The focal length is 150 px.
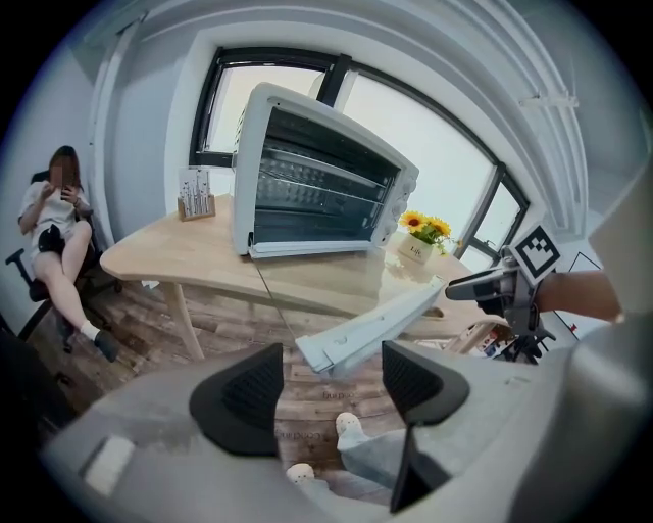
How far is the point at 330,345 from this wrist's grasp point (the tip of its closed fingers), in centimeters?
1.2

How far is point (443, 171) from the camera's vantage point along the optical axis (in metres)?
1.01

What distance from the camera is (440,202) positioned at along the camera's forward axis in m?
1.16

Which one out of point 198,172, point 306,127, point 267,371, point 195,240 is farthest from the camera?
point 198,172

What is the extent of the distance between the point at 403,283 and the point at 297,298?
262 mm

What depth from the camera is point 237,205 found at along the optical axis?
0.19 meters

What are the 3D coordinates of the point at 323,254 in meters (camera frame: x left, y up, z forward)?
(0.013, 0.022, 0.350)

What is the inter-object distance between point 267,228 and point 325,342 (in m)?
0.22

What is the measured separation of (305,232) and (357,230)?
17.5cm

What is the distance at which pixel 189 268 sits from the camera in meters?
0.20

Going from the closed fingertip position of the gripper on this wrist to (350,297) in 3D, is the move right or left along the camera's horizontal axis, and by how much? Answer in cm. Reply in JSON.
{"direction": "right", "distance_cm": 2.7}

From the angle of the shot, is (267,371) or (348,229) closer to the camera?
(267,371)

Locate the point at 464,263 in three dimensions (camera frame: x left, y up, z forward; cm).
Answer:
(-161.7, 1.9, 149.8)

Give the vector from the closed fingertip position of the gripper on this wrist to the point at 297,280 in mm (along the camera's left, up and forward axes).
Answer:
(62, 27, 141)

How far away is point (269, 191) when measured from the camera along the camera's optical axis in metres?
0.23

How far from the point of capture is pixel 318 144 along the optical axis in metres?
0.22

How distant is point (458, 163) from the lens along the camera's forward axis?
0.96 metres

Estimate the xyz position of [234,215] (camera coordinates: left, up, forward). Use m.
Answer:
(0.143, 0.074, 0.203)

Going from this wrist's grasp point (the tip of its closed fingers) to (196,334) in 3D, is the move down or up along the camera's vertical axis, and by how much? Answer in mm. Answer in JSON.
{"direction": "down", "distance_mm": 341}

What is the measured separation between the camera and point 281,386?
81 millimetres

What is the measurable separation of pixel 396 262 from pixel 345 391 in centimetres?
69.2

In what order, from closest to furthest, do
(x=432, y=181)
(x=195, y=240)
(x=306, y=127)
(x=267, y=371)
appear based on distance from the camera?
(x=267, y=371), (x=306, y=127), (x=195, y=240), (x=432, y=181)

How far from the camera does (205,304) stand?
826mm

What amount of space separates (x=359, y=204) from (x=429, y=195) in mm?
1171

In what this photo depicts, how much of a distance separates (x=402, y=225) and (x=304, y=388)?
83.0 cm

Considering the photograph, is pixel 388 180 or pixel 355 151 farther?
pixel 388 180

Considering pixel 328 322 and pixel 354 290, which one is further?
pixel 354 290
